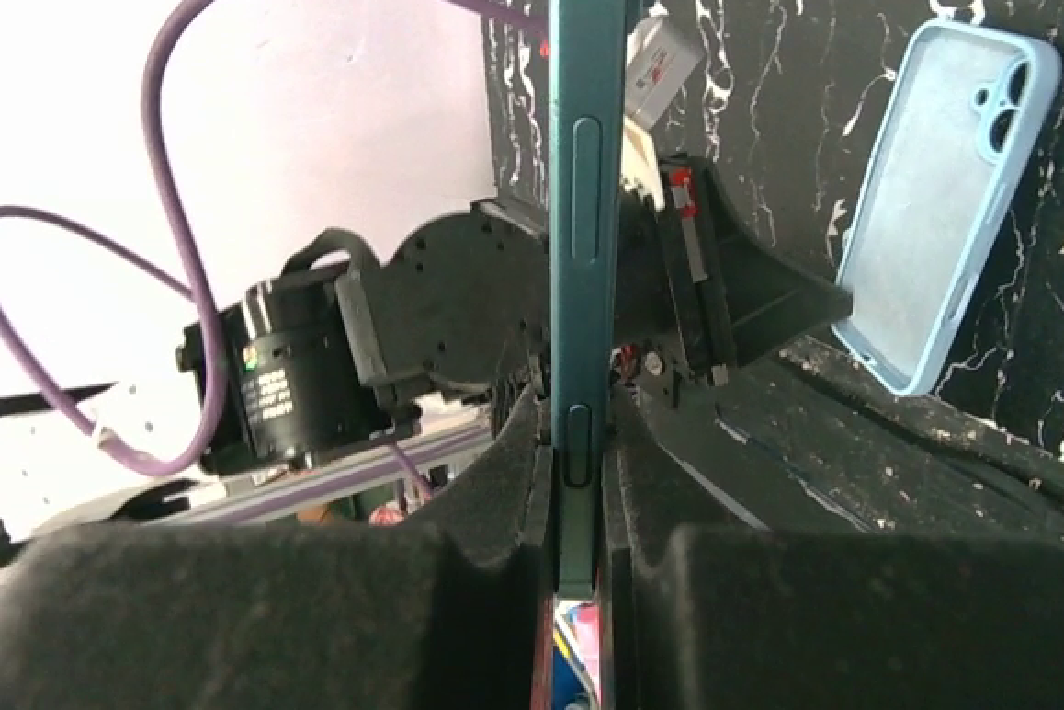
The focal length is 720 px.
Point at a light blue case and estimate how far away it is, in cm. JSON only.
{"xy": [974, 94], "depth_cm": 29.2}
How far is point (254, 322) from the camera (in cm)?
28.2
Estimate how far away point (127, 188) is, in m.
0.680
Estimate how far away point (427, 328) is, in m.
0.229
